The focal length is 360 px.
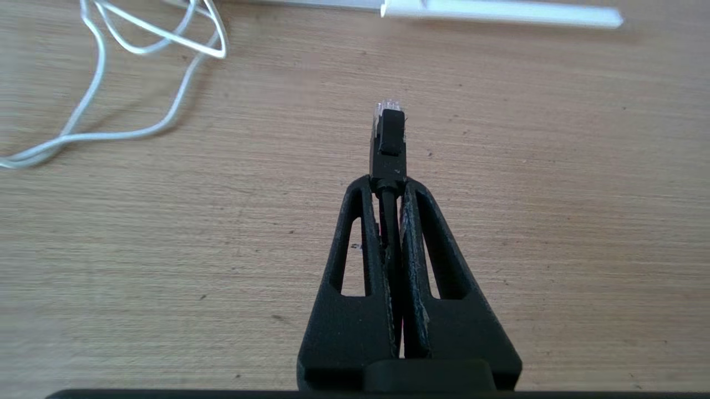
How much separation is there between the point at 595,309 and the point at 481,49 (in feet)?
0.57

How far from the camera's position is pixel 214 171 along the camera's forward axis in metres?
0.18

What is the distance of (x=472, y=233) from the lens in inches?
7.35

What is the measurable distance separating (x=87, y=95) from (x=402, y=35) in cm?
18.4

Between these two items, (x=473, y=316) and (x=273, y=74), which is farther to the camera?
(x=273, y=74)

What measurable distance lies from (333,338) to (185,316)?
10.9cm

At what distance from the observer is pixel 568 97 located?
0.24m

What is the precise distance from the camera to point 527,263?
0.18m

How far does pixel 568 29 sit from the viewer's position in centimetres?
26.8

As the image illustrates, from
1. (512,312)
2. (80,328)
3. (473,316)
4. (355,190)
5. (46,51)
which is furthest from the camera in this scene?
(46,51)

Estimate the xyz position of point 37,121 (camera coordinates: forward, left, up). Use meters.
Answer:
(0.179, 0.158, 0.042)

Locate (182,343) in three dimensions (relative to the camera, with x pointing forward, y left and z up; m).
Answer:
(0.148, 0.071, -0.057)

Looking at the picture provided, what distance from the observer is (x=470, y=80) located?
22.9cm

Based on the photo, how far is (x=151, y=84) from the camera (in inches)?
7.63

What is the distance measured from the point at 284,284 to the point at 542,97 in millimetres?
201

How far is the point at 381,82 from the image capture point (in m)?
0.22

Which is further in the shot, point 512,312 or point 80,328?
point 512,312

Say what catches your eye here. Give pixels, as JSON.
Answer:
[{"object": "ethernet cable", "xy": [389, 136]}]
